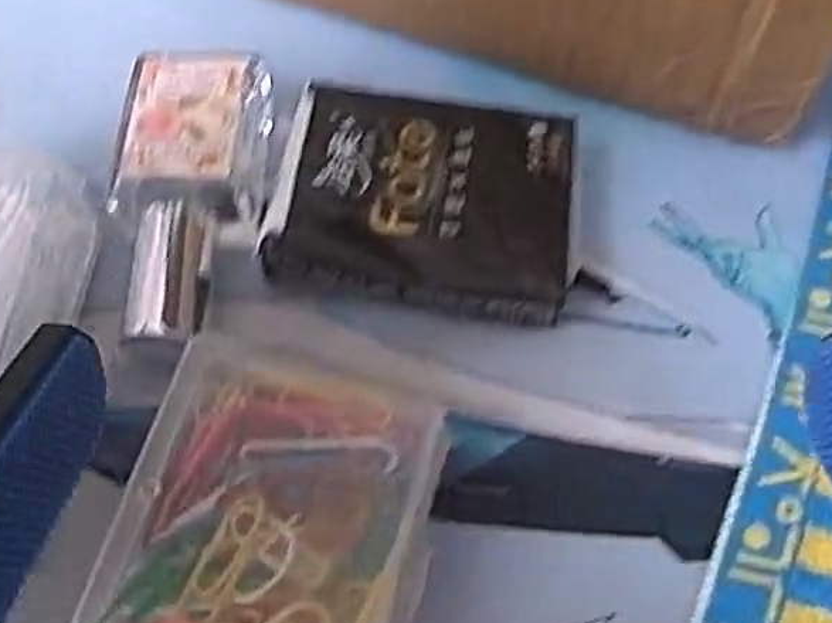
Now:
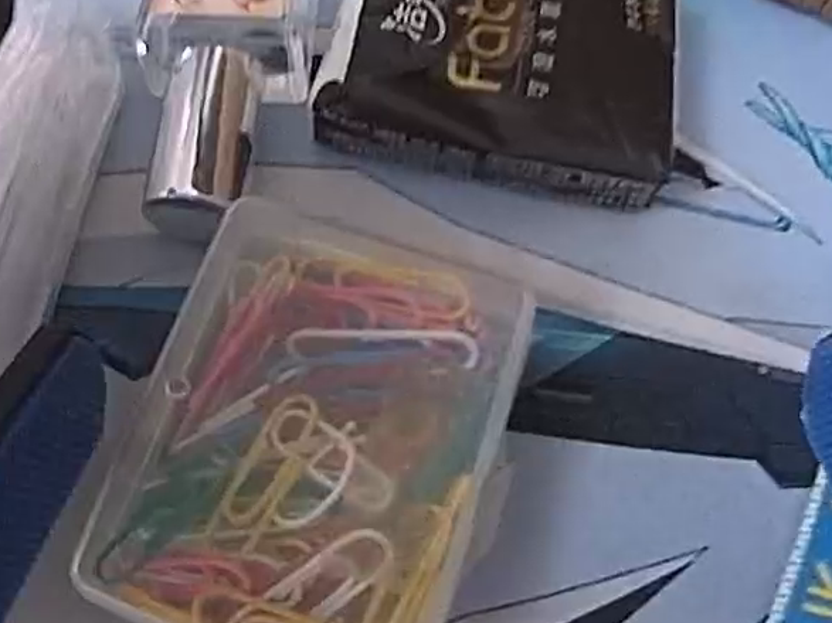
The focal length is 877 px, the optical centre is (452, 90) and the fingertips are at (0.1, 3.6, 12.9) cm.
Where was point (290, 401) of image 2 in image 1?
[243, 500]
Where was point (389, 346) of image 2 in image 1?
[324, 453]
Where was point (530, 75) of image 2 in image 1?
[442, 218]
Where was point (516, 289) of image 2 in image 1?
[431, 403]
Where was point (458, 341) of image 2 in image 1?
[381, 448]
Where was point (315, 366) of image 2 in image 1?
[263, 470]
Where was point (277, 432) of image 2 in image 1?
[233, 524]
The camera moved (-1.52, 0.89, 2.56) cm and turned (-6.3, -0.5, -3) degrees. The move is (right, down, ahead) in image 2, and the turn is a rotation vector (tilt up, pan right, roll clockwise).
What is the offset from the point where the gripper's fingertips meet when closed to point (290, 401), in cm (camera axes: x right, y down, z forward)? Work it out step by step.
In image 1: (243, 500)
Lens distortion: too large to triangulate
Depth by eye ≈ 11.9 cm
Right of the camera ≈ -2.3 cm
Down from the camera ≈ 4.5 cm
Offset = (right, down, depth) - fingertips = (-2.3, 4.5, 11.9) - (0.1, 3.6, 12.9) = (-2.4, 0.9, -1.0) cm
Between the fingers? maybe
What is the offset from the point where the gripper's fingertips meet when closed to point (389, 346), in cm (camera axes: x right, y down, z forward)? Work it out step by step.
In image 1: (324, 453)
Lens distortion: too large to triangulate
Depth by eye ≈ 12.4 cm
Right of the camera = (x - centre x) · depth / focal length = (389 - 452) · 12.4 / 877 = -0.9 cm
Down from the camera = (y - centre y) · depth / focal length = (346 - 90) · 12.4 / 877 = 3.6 cm
Offset = (right, down, depth) - fingertips = (-0.9, 3.6, 12.4) - (0.1, 3.6, 12.9) = (-1.0, 0.0, -0.5) cm
Between the fingers? yes
